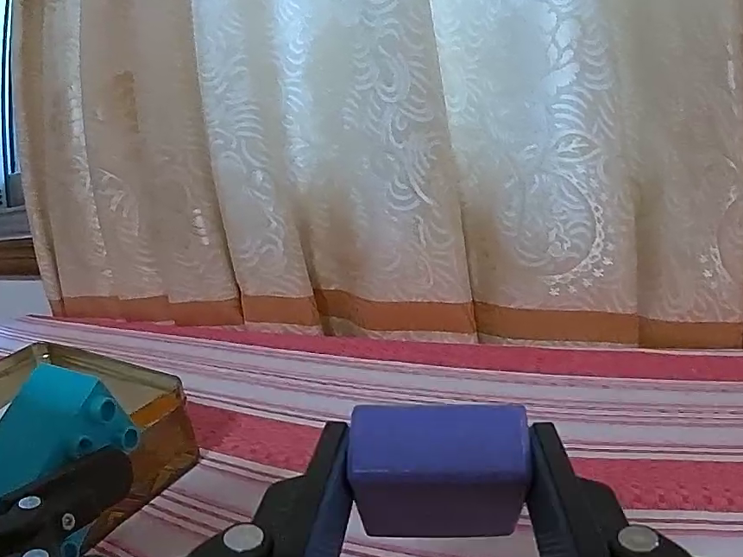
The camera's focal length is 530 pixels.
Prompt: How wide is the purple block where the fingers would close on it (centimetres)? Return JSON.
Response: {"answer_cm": 3.8}

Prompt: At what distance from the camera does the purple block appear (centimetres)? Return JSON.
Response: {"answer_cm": 10.4}

